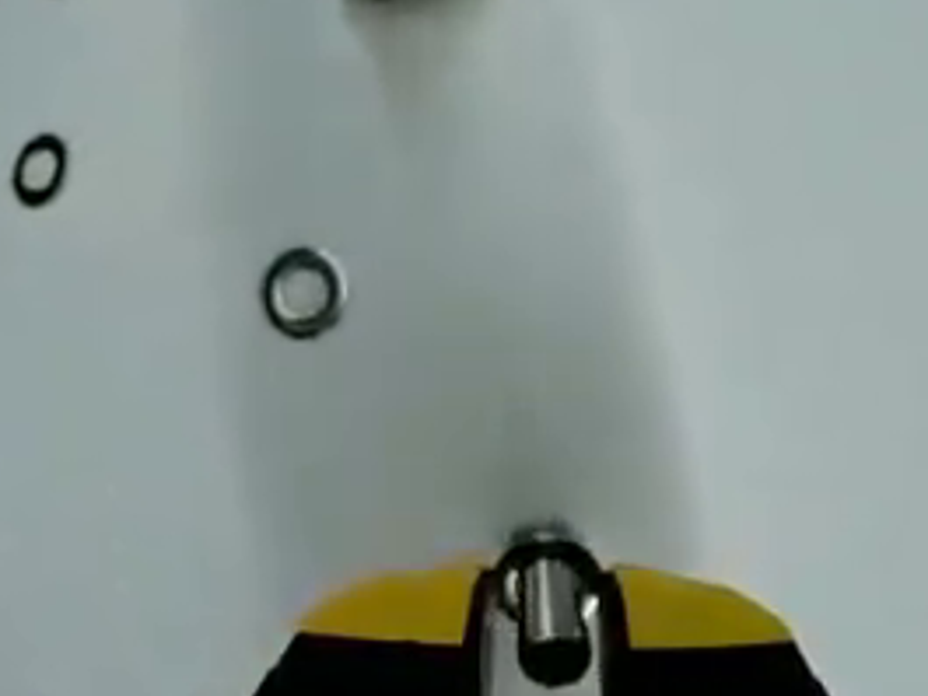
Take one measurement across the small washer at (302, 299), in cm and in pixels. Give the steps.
Physical size ≈ 1.9 cm
Edge pixels: (302, 250), (302, 337)
Size in pixels = 337 − 250 = 87 px
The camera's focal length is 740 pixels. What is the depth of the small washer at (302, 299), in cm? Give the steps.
Distance from the camera = focal length × physical size ÷ size in pixels = 740 × 1.9 ÷ 87 = 16.2 cm
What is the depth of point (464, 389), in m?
0.15
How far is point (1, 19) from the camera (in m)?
0.17
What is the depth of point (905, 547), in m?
0.14
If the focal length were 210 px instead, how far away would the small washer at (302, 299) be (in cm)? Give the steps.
Distance from the camera = focal length × physical size ÷ size in pixels = 210 × 1.9 ÷ 87 = 4.6 cm
